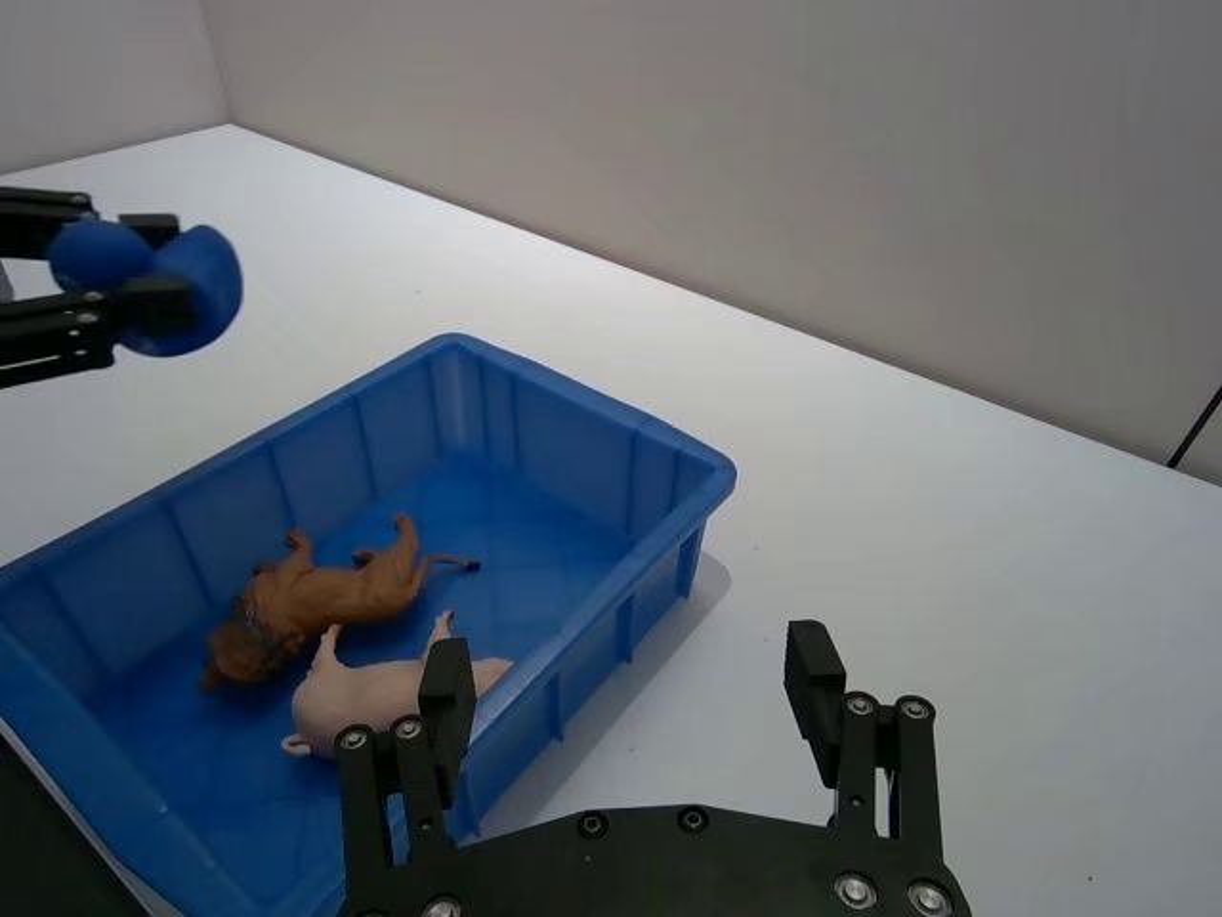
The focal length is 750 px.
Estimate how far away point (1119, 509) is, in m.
0.422
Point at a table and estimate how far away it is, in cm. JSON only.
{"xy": [993, 554], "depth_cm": 39.0}
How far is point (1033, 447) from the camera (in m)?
0.462
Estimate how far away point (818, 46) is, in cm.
46.2
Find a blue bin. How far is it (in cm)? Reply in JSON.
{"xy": [650, 499], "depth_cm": 36.1}
